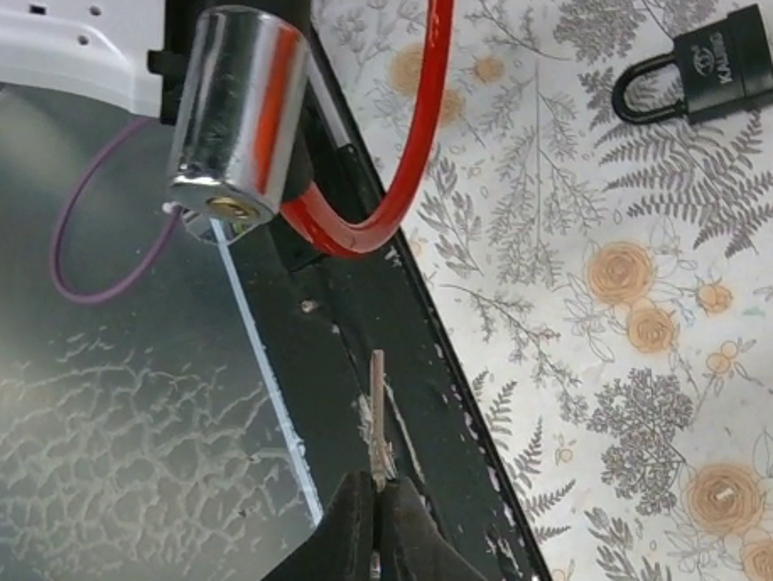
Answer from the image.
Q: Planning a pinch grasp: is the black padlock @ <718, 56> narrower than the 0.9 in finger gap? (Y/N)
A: N
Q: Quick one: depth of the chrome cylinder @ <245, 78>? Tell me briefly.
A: About 5.9 in.
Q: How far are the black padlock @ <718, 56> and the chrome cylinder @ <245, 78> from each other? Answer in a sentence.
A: It comes to 14.6 in.
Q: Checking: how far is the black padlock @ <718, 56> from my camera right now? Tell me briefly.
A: 16.4 in from the camera.
